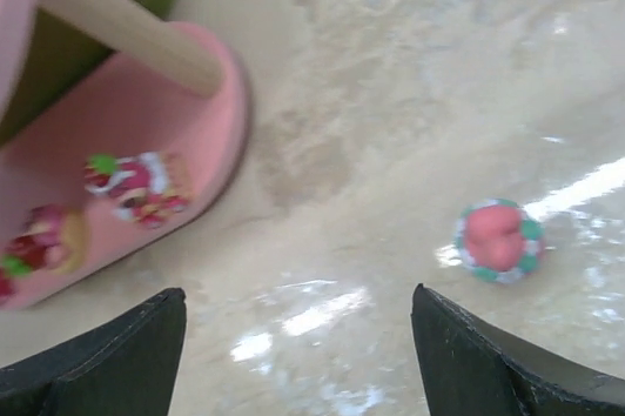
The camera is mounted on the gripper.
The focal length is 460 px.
What would you say the width of the toy located at (x=498, y=243) is? [m] Answer in a sentence.
I'd put it at 0.038 meters.
depth from camera for the toy located at (x=498, y=243)
[m] Tell me briefly.
0.212 meters.
